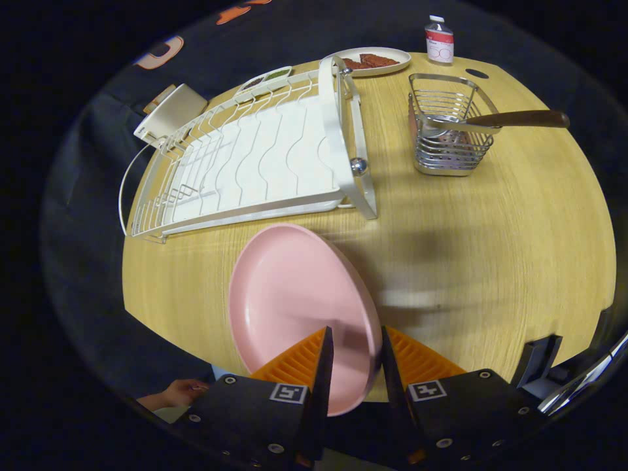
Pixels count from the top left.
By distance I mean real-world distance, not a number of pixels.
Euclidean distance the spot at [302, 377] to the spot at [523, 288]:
21.3 centimeters
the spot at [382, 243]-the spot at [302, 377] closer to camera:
the spot at [302, 377]
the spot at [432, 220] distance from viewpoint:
18.2 centimeters
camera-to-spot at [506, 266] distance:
14.0 centimeters
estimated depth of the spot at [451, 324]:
15.0 centimeters
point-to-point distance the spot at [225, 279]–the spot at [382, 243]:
20.0 centimeters
